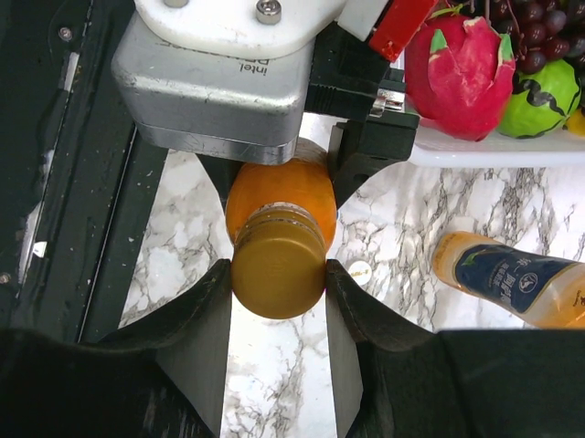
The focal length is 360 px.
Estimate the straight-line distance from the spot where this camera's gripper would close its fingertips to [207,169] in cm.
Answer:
7.3

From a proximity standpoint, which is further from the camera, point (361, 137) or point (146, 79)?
point (361, 137)

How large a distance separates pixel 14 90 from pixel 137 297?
8.90 inches

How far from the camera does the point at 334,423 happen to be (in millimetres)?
432

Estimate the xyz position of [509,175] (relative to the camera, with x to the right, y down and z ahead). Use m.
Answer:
(0.259, -0.055, 0.429)

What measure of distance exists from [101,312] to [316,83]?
384 millimetres

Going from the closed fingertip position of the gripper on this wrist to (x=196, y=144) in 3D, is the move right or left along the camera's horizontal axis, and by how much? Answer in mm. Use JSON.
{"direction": "left", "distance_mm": 18}

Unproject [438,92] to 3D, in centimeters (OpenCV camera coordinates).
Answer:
(12.7, -11.4, 31.6)

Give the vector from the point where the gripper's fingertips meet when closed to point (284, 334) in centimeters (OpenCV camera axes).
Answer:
(-0.5, 10.9, 25.7)

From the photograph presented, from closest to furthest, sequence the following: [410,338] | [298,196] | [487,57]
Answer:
[410,338] → [298,196] → [487,57]

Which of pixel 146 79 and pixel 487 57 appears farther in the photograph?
pixel 487 57

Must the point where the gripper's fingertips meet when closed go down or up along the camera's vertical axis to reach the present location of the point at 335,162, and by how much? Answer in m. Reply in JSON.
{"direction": "up", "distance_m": 0.048}

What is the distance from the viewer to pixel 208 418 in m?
0.091

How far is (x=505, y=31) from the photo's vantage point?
1.065 ft

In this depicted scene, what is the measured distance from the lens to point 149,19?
0.242 ft

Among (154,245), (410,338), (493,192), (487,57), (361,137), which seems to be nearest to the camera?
(410,338)

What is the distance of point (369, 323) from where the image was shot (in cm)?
8.1

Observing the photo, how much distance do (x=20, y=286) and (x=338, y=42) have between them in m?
0.403

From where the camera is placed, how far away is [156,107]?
0.253 feet

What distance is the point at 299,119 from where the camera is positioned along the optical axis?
81 mm

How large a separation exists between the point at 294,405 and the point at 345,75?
422 mm

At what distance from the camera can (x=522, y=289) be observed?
11.41 inches

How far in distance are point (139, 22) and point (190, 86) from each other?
0.066 feet

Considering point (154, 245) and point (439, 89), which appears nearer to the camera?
point (439, 89)

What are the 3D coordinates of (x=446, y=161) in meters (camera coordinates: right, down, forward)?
(0.127, -0.049, 0.299)

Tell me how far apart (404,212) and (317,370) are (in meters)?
0.210

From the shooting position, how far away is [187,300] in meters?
0.099
